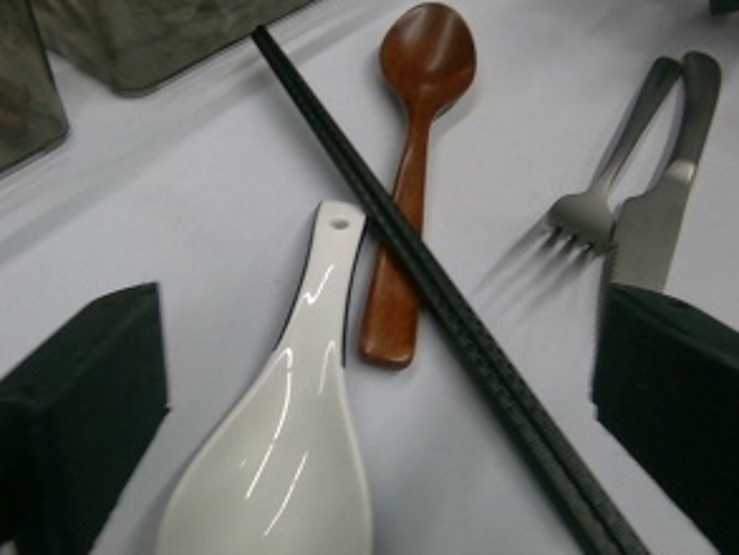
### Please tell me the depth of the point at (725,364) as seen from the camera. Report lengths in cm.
7.1

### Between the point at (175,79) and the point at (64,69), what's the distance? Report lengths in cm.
4.5

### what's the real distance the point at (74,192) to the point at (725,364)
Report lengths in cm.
18.3

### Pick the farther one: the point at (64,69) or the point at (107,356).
point at (64,69)

